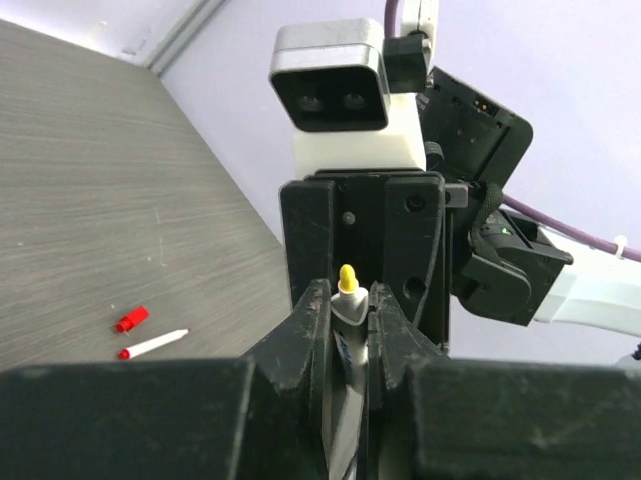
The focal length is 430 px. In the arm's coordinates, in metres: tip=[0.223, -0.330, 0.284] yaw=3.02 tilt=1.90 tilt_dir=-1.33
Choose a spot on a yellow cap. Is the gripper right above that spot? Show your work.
Yellow cap: at (347, 289)
Where the gripper would land: below the picture
Gap right in the picture ≈ -0.010 m
Gap up in the picture ≈ -0.022 m, ignoring height (the point only appears above the landing spot because of the viewpoint)
Picture right, in the arm's axes = (cos(yaw), sin(yaw)) = (cos(3.02), sin(3.02)) = (-0.993, 0.121)
Picture up, in the arm's axes = (-sin(yaw), cos(yaw)) = (-0.121, -0.993)
Move = gap right · picture right + gap up · picture up = -0.010 · (-0.993, 0.121) + (-0.022) · (-0.121, -0.993) = (0.013, 0.021) m
New position = tip + move = (0.223, -0.330) + (0.013, 0.021) = (0.236, -0.309) m
Distance to move = √(0.013² + 0.021²) = 0.025 m
Lined up (within 0.02 m)? 0.025 ≥ 0.02, so no
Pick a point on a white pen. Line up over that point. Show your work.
White pen: at (134, 350)
Where the gripper would land: below the picture
Gap right in the picture ≈ -0.017 m
Gap up in the picture ≈ 0.185 m
Picture right, in the arm's axes = (cos(yaw), sin(yaw)) = (cos(3.02), sin(3.02)) = (-0.993, 0.121)
Picture up, in the arm's axes = (-sin(yaw), cos(yaw)) = (-0.121, -0.993)
Move = gap right · picture right + gap up · picture up = -0.017 · (-0.993, 0.121) + 0.185 · (-0.121, -0.993) = (-0.006, -0.186) m
New position = tip + move = (0.223, -0.330) + (-0.006, -0.186) = (0.217, -0.516) m
Distance to move = √((-0.006)² + (-0.186)²) = 0.186 m
Lined up before moving (within 0.02 m)? 0.186 ≥ 0.02, so no
